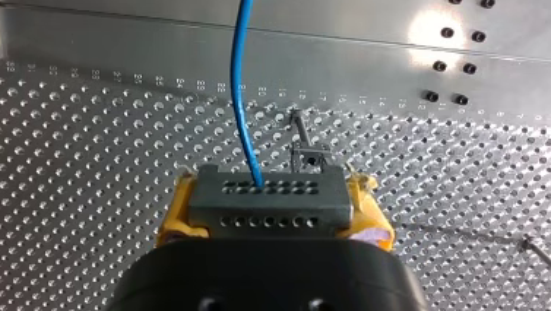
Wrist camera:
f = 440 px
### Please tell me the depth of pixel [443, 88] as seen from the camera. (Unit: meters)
About 0.453 meters

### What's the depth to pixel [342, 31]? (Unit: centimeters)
About 43.6 centimeters

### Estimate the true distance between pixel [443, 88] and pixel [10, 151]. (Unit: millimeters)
About 459 millimeters

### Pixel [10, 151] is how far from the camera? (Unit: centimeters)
About 47.2 centimeters

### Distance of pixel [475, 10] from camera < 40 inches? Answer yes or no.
Yes

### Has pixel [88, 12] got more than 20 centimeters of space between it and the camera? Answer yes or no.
Yes

